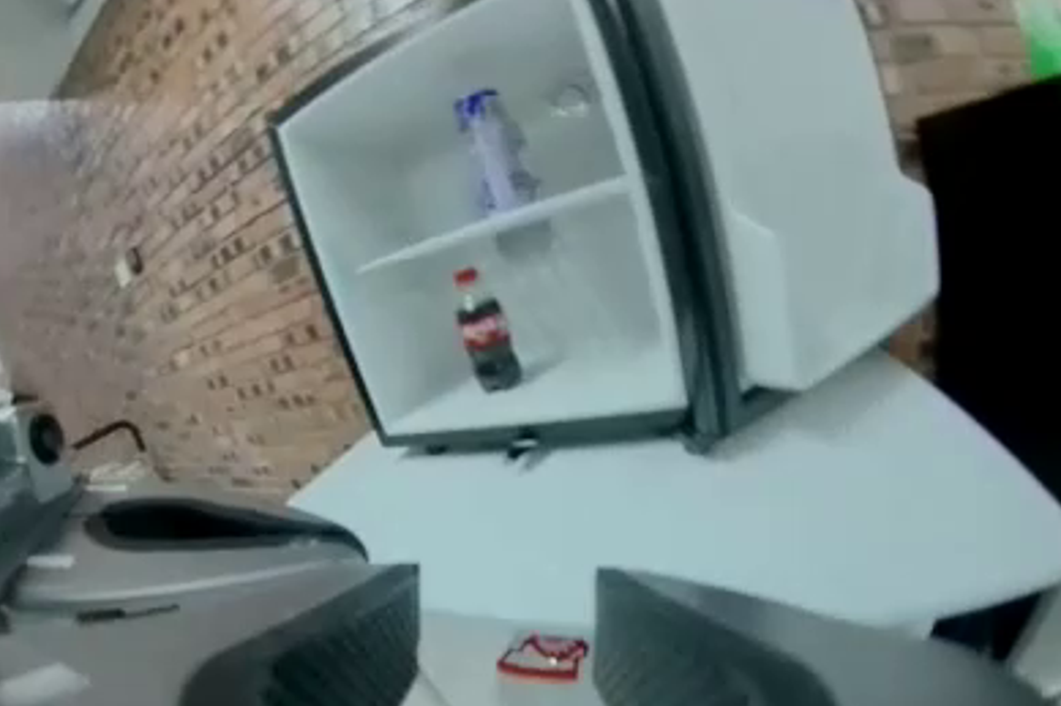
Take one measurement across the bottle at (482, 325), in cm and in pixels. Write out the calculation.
Physical size ≈ 15.9 cm
Opposite edges: (464, 268), (502, 388)
Apparent size = √((502 - 464)² + (388 - 268)²) = 126 px
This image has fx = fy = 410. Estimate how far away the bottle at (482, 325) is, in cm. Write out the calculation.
Distance from the camera = focal length × physical size / apparent size = 410 × 15.9 / 126 = 51.7 cm
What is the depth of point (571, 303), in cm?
59.3
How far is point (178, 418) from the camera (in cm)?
159.6
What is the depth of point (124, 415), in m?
1.886
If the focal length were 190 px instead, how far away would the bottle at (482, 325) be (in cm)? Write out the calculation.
Distance from the camera = focal length × physical size / apparent size = 190 × 15.9 / 126 = 24.0 cm
